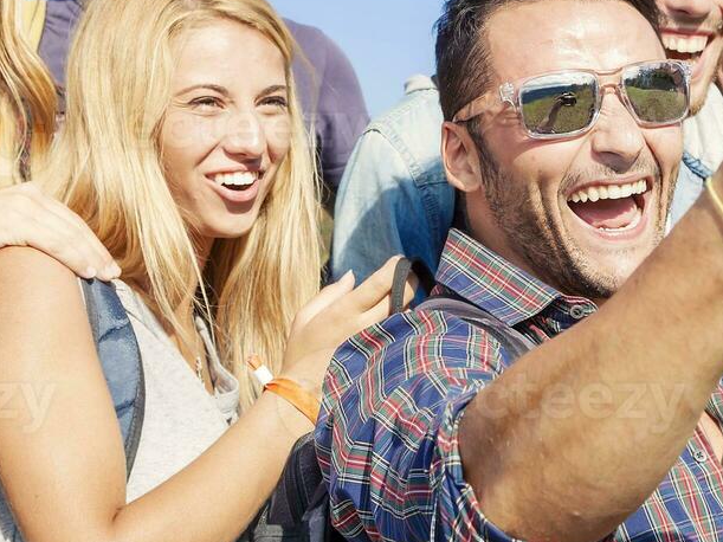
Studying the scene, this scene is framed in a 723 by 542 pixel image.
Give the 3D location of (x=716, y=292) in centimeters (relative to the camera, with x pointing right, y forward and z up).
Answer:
(35, 129, -2)

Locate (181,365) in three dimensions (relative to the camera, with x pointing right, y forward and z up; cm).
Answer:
(-37, 272, -19)

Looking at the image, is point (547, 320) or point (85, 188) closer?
point (547, 320)

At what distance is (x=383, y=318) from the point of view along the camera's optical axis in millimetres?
2465

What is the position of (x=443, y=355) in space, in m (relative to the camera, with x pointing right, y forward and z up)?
(0.12, 1.96, -0.12)

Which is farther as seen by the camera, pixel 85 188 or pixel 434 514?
pixel 85 188

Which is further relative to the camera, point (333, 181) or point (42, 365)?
point (333, 181)

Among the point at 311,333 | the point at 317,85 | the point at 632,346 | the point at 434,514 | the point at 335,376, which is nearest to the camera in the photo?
the point at 632,346

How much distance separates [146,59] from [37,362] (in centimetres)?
87

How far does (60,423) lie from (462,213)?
0.98 m

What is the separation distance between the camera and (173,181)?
3.00m

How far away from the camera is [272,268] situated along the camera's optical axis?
3.22 metres

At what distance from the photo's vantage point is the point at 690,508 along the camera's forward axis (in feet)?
6.75

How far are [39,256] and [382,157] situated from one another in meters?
0.91

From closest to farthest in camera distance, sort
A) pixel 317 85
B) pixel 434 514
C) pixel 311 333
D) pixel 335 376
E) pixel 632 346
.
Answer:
pixel 632 346
pixel 434 514
pixel 335 376
pixel 311 333
pixel 317 85

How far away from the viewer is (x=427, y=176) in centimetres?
302

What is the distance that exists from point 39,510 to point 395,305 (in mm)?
753

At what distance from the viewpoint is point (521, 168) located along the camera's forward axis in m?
2.39

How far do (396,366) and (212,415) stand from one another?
893 millimetres

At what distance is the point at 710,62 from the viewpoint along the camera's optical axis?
3.48 m

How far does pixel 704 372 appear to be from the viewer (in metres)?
1.32

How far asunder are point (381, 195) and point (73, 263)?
33.1 inches
